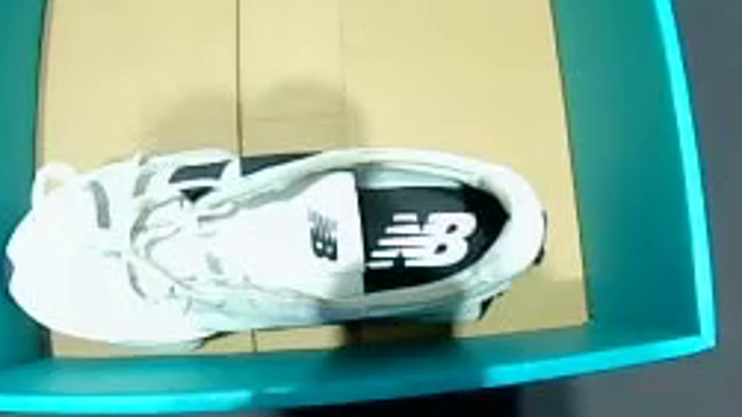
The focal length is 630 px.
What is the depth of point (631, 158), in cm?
32.5
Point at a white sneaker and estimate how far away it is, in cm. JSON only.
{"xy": [175, 249], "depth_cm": 27.1}
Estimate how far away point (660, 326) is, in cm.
30.9
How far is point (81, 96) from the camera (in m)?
0.35
